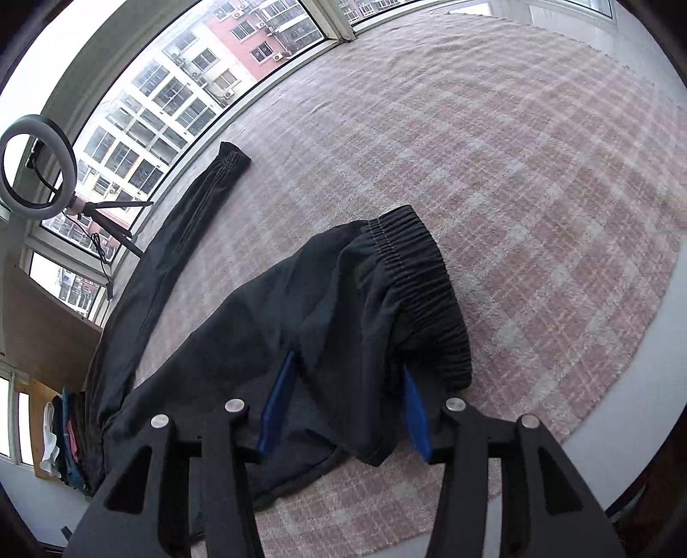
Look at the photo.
Estimate depth: the point at (336, 312). Reply in plain English.
Answer: About 11.4 centimetres from the camera.
Give me the range from the camera to the point at (489, 201). Reply in plain English.
Answer: Around 15.0 centimetres.
the depth at the point at (501, 156)? Reply in plain English.
Answer: Somewhere near 15.5 centimetres.
Find which of the point at (352, 350) and the point at (314, 492) lies farther from the camera. Reply in plain English.
Answer: The point at (314, 492) lies farther out.
